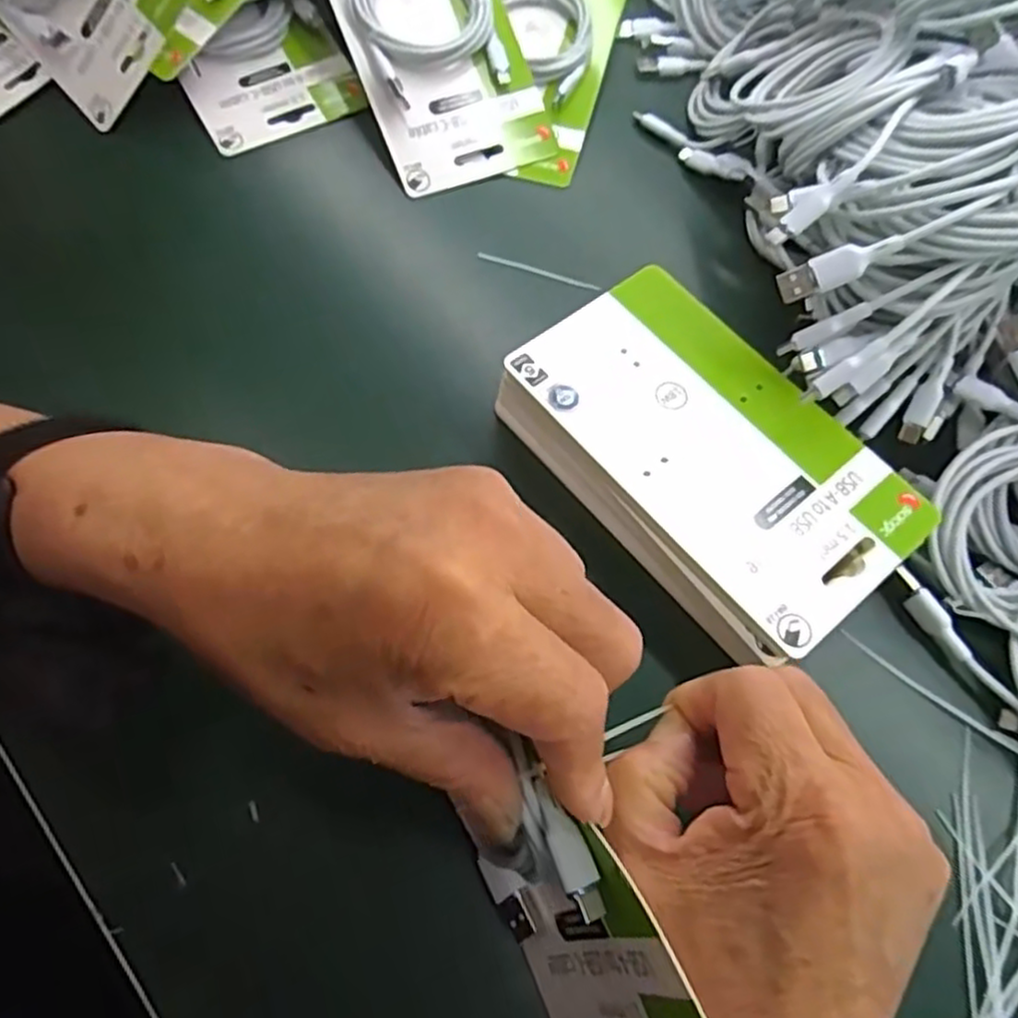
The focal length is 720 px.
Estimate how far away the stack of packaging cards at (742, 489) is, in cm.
33.3
